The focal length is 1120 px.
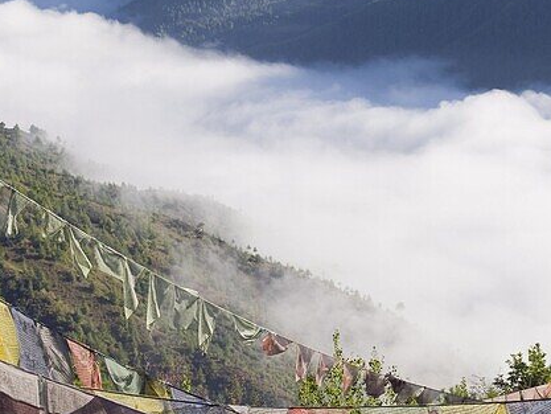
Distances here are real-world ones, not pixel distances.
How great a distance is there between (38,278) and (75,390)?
240 feet

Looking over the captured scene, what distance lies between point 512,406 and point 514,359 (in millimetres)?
9619

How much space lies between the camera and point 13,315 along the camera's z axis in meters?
9.95

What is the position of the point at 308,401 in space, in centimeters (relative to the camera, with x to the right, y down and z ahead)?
(45, 260, 1544)

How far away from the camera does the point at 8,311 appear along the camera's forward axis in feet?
32.3

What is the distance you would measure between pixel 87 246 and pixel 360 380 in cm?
459

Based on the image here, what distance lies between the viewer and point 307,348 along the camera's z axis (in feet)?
44.8

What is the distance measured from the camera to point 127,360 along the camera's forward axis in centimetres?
7338

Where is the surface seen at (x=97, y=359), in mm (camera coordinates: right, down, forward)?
(-1663, 1408, 10747)

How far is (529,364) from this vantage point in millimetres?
19176

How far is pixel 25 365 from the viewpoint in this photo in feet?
31.3

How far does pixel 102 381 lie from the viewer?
10.8 m

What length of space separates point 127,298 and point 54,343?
182cm

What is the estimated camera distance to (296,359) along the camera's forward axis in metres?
13.5

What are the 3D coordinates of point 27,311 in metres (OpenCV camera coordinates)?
(-15.36, 6.38, 71.12)

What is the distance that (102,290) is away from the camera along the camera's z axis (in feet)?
263
